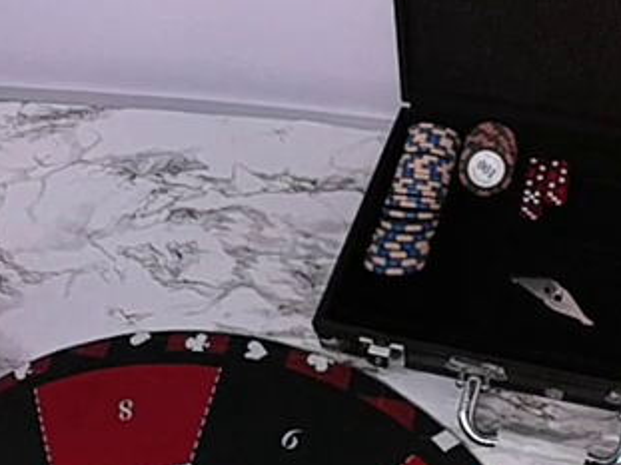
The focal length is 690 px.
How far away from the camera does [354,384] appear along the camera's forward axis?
0.412m

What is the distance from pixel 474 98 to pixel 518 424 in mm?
240

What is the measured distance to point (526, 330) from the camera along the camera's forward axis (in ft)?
1.343

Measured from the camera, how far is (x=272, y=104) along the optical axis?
1.974ft

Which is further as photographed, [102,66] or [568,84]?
[102,66]

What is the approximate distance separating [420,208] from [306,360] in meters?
0.124

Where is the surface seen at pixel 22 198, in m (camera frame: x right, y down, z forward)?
(-0.255, -0.032, 0.577)

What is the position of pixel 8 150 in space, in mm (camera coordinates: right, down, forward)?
(-293, -82, 626)

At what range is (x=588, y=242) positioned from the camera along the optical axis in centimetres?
43.7

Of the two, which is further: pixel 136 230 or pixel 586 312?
pixel 136 230

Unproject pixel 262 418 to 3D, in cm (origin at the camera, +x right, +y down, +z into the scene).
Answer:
(-2.9, 11.2, 40.7)

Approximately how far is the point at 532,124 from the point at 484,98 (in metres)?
0.041

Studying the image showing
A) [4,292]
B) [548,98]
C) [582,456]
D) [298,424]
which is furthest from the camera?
[4,292]

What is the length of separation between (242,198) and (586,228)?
0.843 feet

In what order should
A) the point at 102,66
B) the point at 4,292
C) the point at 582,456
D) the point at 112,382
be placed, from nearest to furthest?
the point at 582,456, the point at 112,382, the point at 4,292, the point at 102,66

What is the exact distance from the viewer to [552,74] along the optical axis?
1.490 ft

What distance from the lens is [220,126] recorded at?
1.951 feet

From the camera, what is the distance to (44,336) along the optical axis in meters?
0.475

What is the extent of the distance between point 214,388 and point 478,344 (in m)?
0.166

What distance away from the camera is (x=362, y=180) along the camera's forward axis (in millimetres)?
527

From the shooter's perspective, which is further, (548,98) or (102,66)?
(102,66)

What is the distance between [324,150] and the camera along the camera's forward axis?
554 mm

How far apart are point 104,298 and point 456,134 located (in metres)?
0.284
